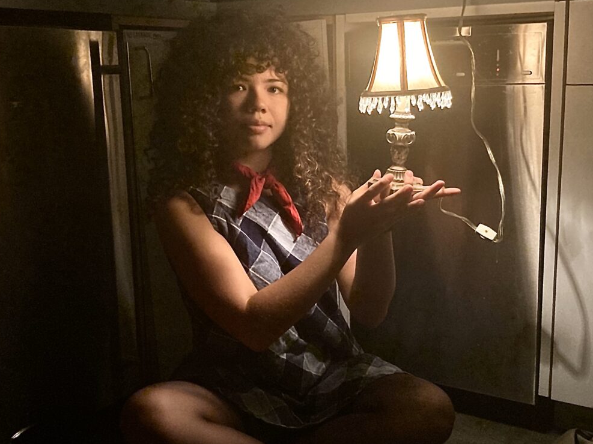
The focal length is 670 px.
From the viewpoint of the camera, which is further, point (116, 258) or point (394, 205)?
point (116, 258)

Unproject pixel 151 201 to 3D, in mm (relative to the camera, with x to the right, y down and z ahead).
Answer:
(-245, -35, 1143)

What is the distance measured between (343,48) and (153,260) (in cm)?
61

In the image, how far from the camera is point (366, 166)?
145cm

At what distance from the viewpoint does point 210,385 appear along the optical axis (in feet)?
3.64

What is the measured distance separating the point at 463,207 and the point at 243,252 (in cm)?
50

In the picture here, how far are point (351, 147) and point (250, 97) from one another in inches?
16.0

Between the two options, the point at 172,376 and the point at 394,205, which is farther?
the point at 172,376

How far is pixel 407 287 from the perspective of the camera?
57.5 inches

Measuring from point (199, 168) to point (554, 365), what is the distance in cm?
82

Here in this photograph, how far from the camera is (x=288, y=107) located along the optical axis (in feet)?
3.75

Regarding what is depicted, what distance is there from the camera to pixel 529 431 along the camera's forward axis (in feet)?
4.58

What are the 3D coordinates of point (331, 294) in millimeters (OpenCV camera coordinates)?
(63, 130, 1199)

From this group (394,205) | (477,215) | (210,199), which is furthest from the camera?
(477,215)

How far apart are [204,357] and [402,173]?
18.1 inches

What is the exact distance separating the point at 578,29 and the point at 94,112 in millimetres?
930

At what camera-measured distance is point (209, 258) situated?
1051mm

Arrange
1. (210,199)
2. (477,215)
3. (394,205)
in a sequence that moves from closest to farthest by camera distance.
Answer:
1. (394,205)
2. (210,199)
3. (477,215)

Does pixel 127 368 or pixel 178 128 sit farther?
pixel 127 368

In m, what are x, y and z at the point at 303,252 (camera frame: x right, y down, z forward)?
(0.01, 0.05, 1.14)

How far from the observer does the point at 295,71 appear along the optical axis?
1.13 m

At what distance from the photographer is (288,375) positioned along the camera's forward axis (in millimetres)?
1123

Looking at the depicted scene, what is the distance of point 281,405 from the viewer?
1.11m
